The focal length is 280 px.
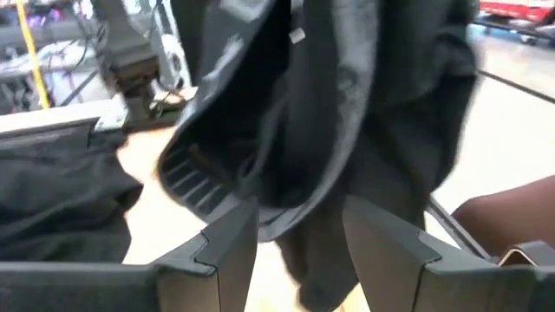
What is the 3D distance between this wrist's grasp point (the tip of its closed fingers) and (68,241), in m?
0.315

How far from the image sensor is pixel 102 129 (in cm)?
49.3

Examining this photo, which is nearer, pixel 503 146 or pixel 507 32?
pixel 503 146

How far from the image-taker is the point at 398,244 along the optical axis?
0.066 meters

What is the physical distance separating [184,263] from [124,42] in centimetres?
47.6

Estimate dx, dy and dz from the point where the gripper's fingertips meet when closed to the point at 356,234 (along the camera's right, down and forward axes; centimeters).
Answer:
(1.5, 0.6, -1.8)

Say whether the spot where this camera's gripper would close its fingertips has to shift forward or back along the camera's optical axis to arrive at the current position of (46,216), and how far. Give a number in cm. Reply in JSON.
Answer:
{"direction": "forward", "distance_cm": 18.4}

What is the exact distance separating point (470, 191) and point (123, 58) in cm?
145.7

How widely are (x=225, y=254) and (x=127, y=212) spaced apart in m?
0.352

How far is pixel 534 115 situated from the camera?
1791mm

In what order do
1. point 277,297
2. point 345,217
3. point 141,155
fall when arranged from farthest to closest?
point 141,155, point 277,297, point 345,217

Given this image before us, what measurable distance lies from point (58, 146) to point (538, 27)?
3.925 metres

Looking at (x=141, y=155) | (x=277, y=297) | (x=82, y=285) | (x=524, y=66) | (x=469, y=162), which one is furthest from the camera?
(x=524, y=66)

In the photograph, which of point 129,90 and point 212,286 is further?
point 129,90

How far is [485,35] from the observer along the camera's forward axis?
127.15 inches

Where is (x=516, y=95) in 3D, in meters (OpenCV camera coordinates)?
(1.729, -0.462, 2.029)

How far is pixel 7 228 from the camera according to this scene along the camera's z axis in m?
0.282

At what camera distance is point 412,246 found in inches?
2.55

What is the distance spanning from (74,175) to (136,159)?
11.9 cm

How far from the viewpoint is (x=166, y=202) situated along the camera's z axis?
37.8 centimetres

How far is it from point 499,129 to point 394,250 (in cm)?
209.9

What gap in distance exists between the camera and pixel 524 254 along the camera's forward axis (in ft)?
0.709

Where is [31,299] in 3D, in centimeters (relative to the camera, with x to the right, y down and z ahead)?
(-3.1, 1.8, 3.5)

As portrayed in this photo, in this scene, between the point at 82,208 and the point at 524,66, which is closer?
the point at 82,208

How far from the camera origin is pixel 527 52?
105.52 inches

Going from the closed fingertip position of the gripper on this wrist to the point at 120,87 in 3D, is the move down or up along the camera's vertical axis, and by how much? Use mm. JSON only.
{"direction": "up", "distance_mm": 135}

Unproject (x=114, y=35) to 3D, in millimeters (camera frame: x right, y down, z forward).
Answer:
(-249, -186, 420)
